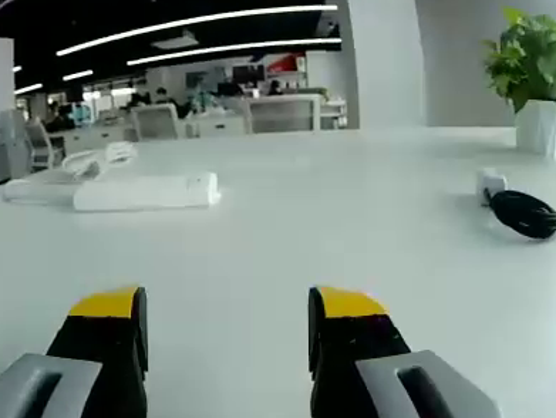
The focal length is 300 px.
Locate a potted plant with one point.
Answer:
(543, 77)

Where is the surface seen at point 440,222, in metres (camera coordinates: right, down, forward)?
(0.192, 0.022, 0.321)

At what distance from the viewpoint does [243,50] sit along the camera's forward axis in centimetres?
454.7

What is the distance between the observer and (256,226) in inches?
13.39

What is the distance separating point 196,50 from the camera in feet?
14.470

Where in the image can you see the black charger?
(525, 213)

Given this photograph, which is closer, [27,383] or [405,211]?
[27,383]

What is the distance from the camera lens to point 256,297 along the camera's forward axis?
0.203m

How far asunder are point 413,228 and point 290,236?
0.453 ft

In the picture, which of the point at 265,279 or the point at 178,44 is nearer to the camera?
the point at 265,279

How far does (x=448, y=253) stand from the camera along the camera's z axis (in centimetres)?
24.5

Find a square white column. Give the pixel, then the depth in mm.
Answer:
(377, 34), 2633 mm

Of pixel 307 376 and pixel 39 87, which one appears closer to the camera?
pixel 307 376

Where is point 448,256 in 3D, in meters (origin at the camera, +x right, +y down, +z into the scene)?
(0.155, 0.048, 0.240)

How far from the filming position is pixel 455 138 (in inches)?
31.34

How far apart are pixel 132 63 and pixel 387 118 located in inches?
162.54

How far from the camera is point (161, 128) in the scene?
237.0cm

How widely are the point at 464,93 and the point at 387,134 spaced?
2.483 meters

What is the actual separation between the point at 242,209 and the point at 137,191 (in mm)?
145

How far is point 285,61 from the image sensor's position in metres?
4.678
